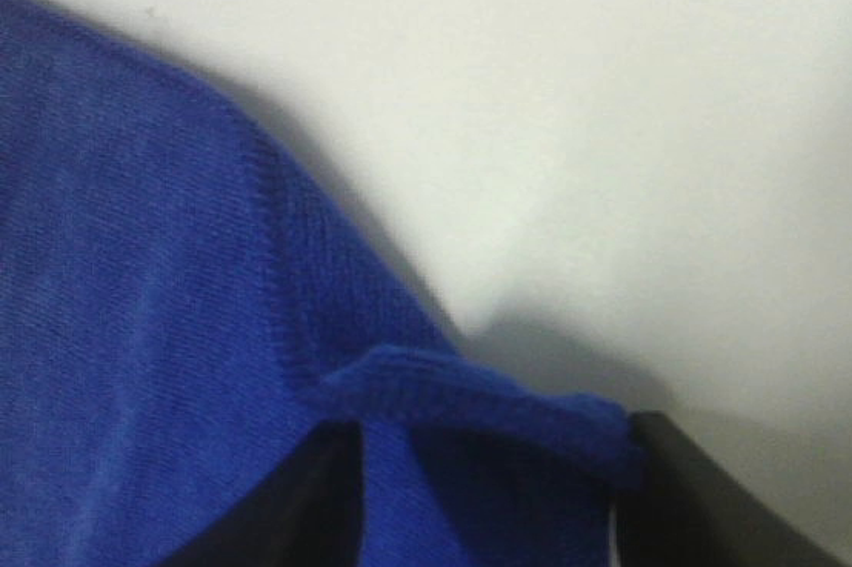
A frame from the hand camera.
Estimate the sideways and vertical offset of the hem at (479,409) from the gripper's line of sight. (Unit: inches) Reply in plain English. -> In the plane perpendicular to the gripper's axis, the tool must move to align with the hem at (479,409) by 0.1 in to the left and 0.5 in up.
